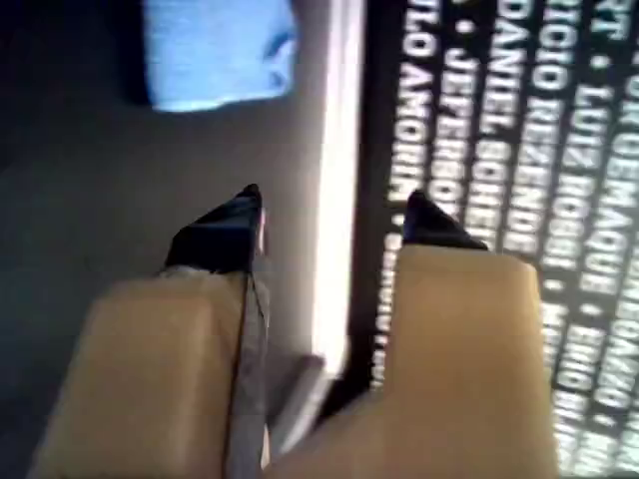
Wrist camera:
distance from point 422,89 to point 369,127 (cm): 7.0
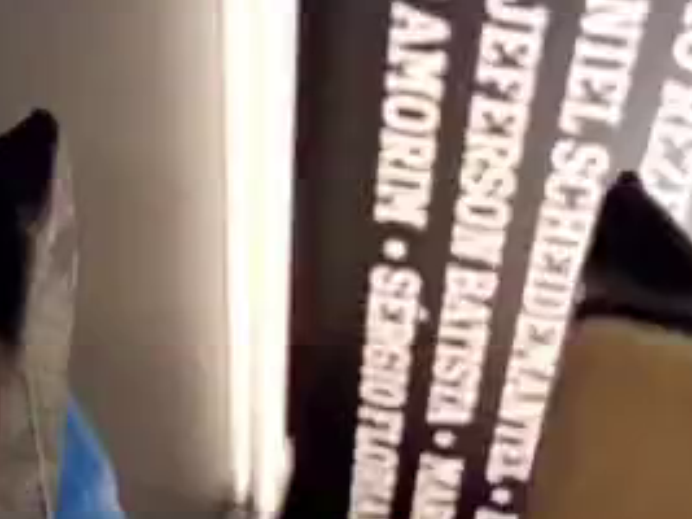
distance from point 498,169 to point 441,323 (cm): 13.2
